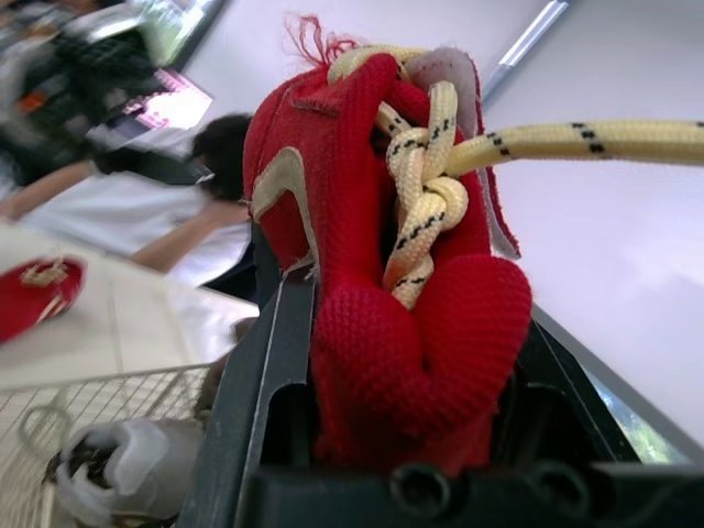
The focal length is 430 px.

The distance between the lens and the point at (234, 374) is 0.063 m.
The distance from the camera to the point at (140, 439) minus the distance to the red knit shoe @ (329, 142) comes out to 0.166 m.
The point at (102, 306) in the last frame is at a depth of 0.597 m.
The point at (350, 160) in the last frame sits 0.070 m from the camera.
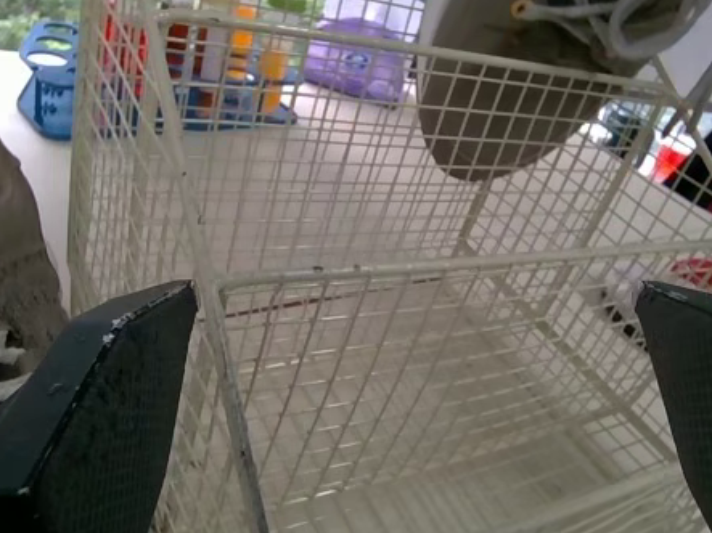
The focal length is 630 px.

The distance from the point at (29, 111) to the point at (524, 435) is 0.371 m.
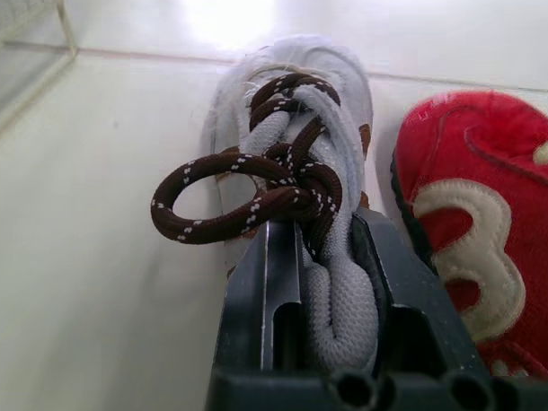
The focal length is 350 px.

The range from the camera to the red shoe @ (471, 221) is 0.117 m.
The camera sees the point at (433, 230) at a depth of 0.124 m.
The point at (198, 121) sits 0.171 m from the camera.
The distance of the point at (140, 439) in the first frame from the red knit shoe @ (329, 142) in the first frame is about 0.235 m.
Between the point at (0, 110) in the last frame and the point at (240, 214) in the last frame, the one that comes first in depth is the point at (240, 214) in the last frame.
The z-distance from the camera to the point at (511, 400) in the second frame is 0.339 m.
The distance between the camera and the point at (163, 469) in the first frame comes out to 0.245 m.
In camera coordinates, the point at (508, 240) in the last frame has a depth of 0.110 m.
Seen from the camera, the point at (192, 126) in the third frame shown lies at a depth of 0.168 m.
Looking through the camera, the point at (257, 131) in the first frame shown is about 0.125 m away.
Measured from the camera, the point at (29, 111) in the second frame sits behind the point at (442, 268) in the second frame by 0.249 m.
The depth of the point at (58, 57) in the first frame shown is 0.240 m.
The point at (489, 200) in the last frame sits 0.117 m from the camera.
